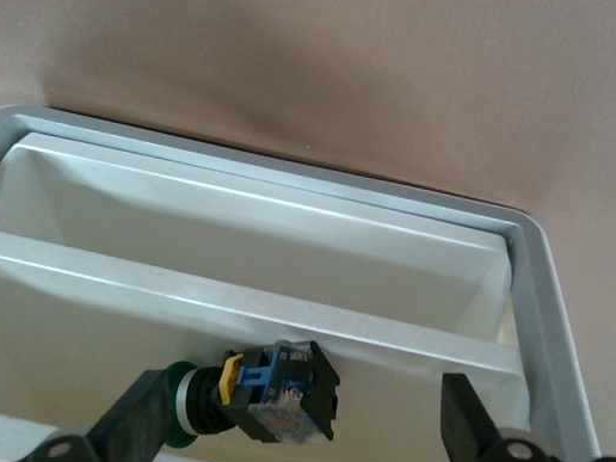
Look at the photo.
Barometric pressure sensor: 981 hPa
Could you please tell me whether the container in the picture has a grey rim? Yes, the container has a grey rim.
How far back from the lens is the green-capped button at x=263, y=392 in meters? 0.191 m.
What distance is the point at x=306, y=185 from the camera at in meters? 0.232 m.
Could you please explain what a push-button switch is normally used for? It is normally pressed to operate or control an electrical circuit or machine.
Depth estimate for point x=451, y=220, please. Give it in meters. 0.228 m.
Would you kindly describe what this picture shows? A push-button switch with a green end, a black body and yellow and blue parts is near two dark gripper fingers, over a white, divided container with a grey rim on a brownish surface.
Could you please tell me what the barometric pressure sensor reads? 981 hPa
